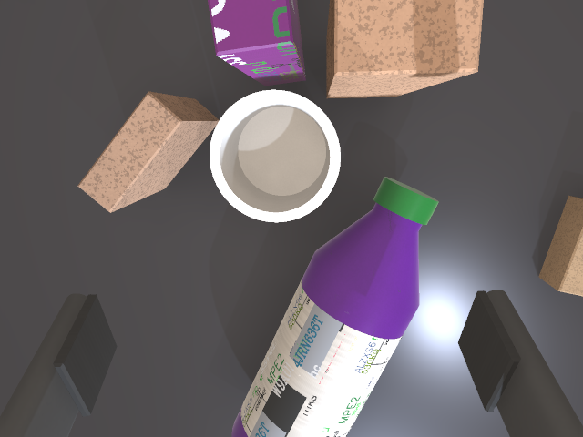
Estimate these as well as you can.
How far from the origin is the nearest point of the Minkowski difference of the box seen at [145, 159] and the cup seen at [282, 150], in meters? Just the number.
0.009
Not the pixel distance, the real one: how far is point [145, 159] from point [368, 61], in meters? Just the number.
0.109
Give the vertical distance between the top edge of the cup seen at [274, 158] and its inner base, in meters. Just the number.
0.040
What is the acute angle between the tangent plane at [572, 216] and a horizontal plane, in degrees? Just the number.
90
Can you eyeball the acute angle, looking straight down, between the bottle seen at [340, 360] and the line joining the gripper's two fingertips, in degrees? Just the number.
66
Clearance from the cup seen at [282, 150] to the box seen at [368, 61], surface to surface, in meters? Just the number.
0.007
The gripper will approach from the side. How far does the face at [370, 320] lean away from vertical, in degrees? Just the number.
83
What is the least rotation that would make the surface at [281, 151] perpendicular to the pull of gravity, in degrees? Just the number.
0
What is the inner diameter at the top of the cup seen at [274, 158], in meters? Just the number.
0.052
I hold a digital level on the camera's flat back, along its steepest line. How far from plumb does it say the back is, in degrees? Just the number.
76
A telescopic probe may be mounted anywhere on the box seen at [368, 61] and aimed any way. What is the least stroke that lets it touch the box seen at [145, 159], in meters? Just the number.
0.062
